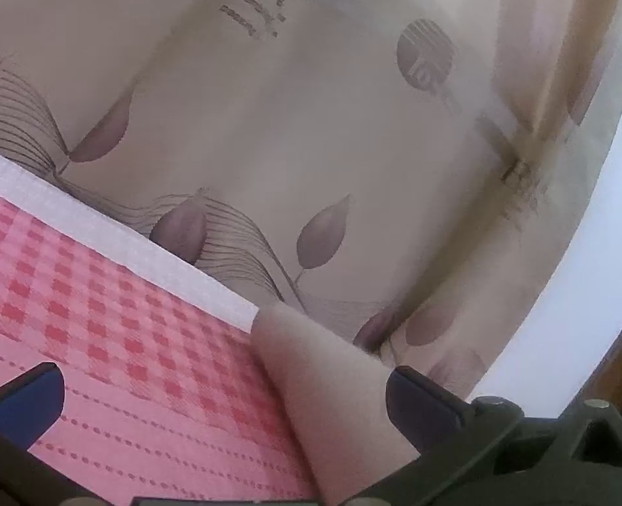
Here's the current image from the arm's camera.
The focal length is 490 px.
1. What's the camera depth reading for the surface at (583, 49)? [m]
0.531 m
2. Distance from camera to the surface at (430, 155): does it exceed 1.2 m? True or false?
False
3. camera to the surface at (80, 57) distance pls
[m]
0.371 m
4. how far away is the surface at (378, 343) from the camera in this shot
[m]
0.628 m
